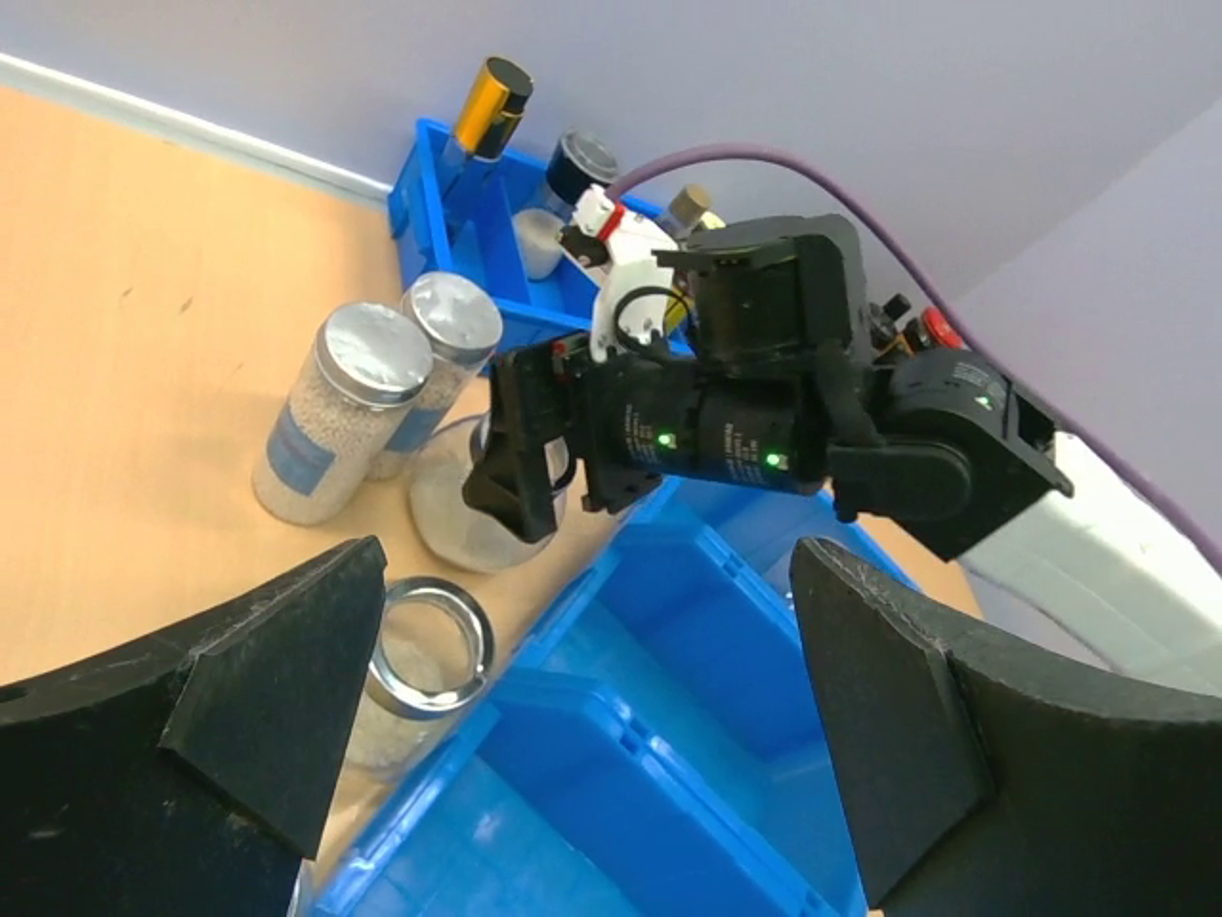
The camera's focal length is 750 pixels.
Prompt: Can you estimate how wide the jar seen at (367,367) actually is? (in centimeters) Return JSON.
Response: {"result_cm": 5.4}

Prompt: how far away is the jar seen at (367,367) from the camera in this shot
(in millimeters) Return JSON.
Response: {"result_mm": 365}

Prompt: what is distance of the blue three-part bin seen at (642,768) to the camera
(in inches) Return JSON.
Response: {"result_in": 15.1}

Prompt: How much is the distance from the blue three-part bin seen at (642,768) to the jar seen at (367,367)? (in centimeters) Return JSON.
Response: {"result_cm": 24.5}

